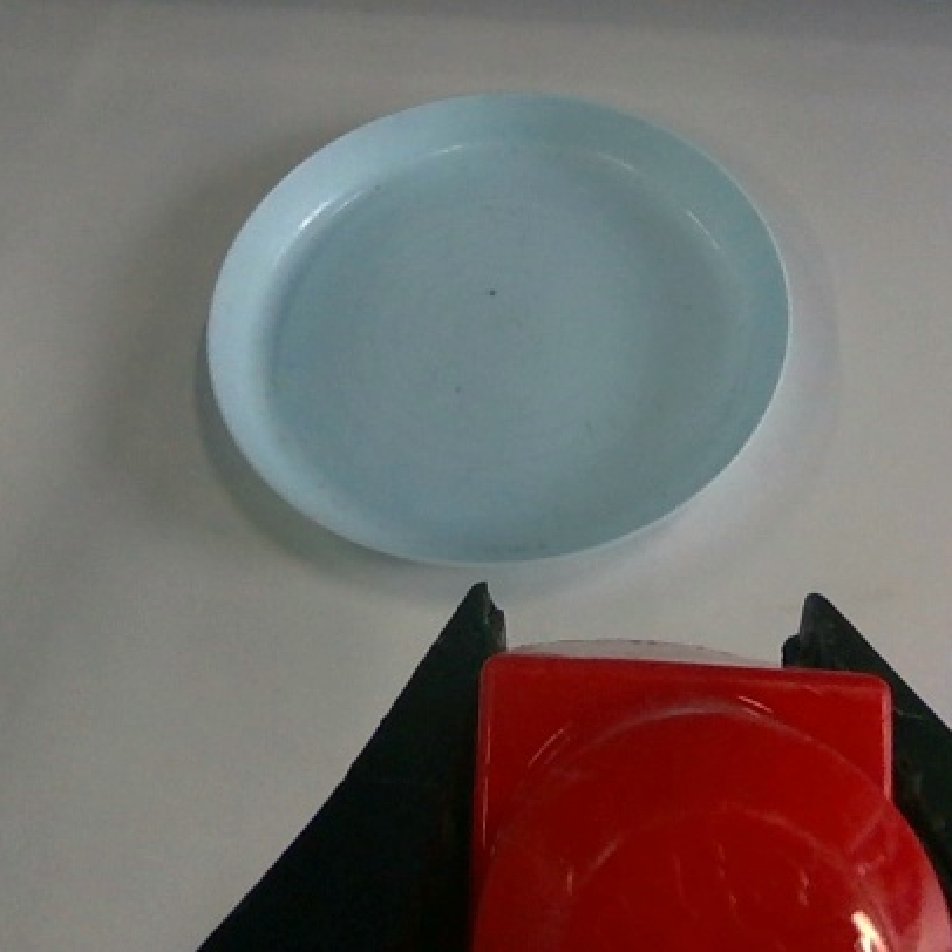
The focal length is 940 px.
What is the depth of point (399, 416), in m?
0.29
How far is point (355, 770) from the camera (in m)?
0.07
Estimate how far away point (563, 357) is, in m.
0.30
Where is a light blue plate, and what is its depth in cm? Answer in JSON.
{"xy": [498, 320], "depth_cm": 31.1}
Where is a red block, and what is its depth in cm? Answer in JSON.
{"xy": [683, 824], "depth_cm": 6.2}
